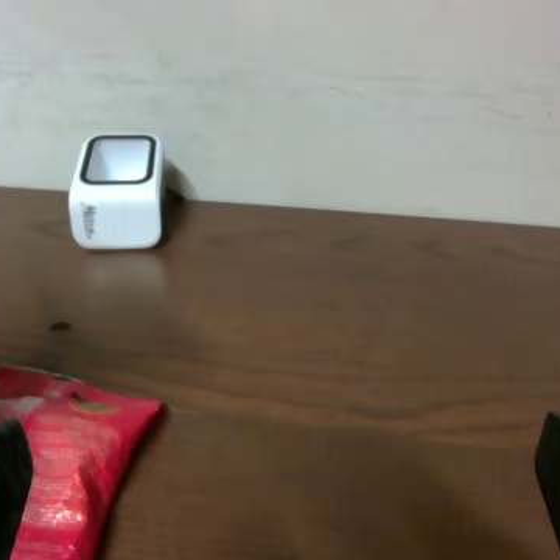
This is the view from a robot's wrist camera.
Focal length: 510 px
* **the white barcode scanner est. width (centimetres):** 9
* **lens-to-white barcode scanner distance (centimetres):** 48
* **estimated depth of the red packet near <84, 425> (centimetres):** 27
